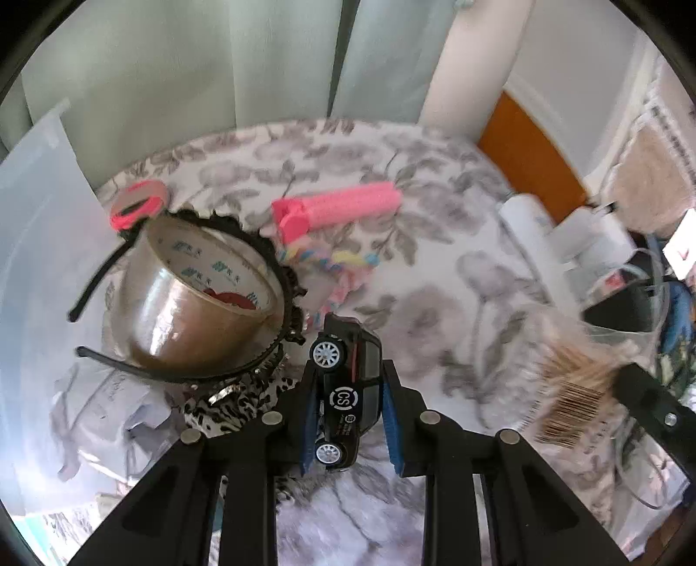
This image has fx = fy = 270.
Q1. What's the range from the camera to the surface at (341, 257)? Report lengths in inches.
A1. ~8.5 inches

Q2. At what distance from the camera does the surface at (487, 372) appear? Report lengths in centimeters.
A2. ~18.2 centimeters

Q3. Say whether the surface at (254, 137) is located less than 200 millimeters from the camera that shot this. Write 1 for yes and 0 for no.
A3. 0

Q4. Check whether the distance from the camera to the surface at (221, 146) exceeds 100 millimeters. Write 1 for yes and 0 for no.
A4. 1

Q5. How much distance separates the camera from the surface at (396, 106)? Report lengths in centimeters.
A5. ~29.3 centimeters

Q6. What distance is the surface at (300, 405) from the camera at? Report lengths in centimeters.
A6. ~8.9 centimeters

